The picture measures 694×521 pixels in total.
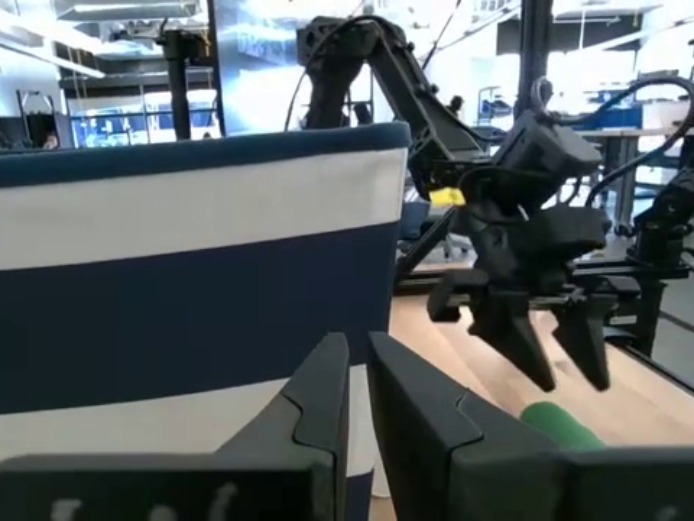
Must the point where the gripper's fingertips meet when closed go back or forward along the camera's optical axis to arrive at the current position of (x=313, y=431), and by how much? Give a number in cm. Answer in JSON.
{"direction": "back", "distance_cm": 4.8}

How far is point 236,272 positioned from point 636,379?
1.621 ft

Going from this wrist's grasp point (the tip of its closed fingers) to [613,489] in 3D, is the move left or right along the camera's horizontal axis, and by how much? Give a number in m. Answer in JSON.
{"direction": "right", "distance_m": 0.019}

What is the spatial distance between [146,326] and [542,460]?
0.537ft

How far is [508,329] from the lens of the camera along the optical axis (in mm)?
385

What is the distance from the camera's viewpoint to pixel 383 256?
19.7 centimetres

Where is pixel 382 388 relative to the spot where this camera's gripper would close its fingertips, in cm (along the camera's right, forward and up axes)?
(0.6, -2.0, -0.4)

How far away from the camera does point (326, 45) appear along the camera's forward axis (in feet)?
1.82

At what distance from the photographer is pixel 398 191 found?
0.19 m

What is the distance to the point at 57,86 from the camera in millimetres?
4241

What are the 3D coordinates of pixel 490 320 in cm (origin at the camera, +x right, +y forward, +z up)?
(11.8, 39.7, -5.0)

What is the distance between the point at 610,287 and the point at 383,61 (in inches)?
12.96

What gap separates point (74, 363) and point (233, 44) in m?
1.20

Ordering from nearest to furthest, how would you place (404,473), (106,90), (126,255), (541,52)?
(404,473) < (126,255) < (541,52) < (106,90)

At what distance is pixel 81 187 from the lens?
6.08 inches

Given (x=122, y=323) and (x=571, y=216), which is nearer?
(x=122, y=323)

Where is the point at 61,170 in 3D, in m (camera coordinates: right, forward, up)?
(-0.097, 0.151, 0.031)

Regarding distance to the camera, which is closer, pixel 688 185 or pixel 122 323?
pixel 122 323

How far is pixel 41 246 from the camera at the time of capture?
15.6 cm

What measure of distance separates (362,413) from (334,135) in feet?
0.41

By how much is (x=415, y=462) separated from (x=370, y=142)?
13.3cm

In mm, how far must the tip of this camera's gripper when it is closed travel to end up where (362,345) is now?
97

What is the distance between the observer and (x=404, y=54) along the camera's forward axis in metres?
0.54

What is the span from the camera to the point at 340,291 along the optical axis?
0.19 meters

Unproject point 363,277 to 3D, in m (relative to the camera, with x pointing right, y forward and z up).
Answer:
(0.006, 0.196, -0.007)

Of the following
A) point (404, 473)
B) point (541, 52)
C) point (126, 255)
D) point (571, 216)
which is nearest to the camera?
point (404, 473)

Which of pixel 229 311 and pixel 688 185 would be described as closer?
pixel 229 311
